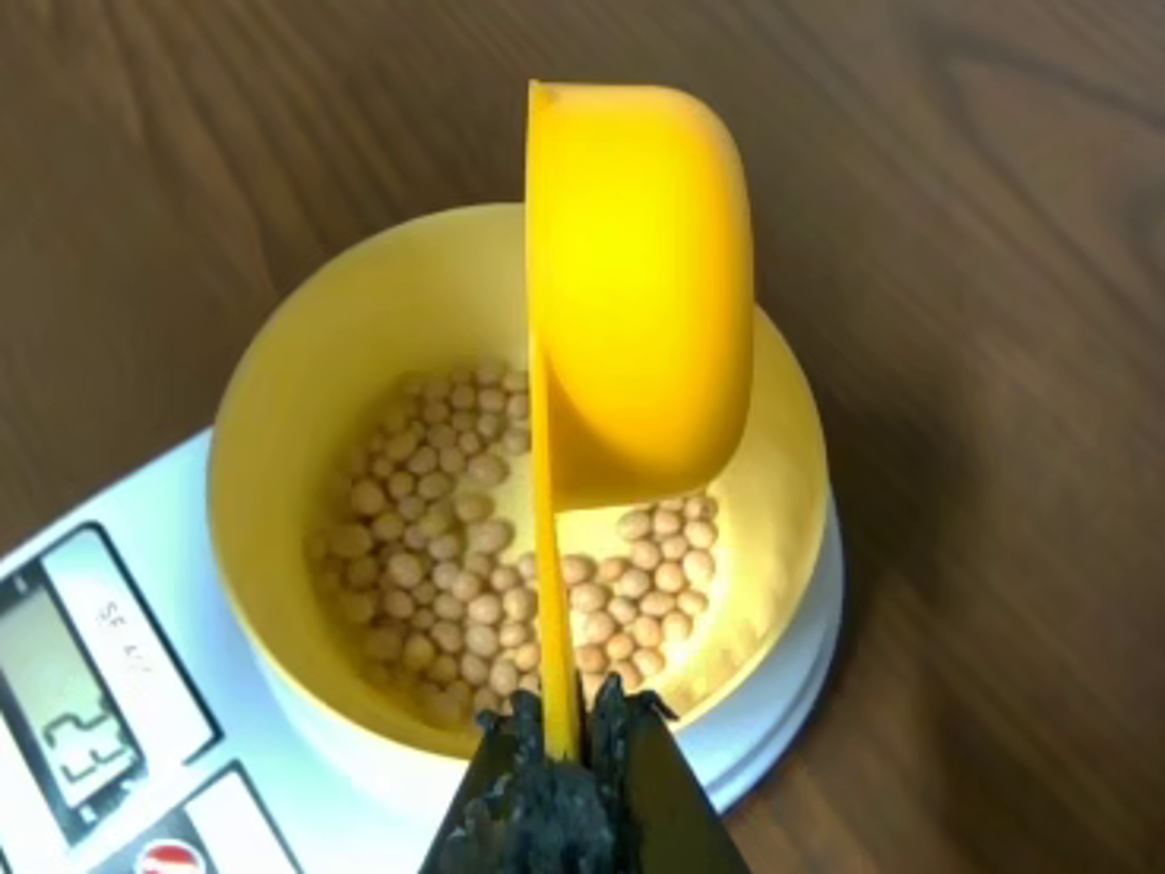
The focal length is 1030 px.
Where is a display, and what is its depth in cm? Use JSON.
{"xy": [71, 720], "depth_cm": 23.9}
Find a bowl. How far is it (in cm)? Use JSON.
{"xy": [409, 305], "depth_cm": 23.4}
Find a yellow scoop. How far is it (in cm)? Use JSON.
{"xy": [634, 175], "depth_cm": 13.1}
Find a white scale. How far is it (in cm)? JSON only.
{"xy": [191, 866], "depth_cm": 22.3}
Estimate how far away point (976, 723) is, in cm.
25.7
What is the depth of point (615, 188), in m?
0.131
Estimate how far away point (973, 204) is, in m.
0.332
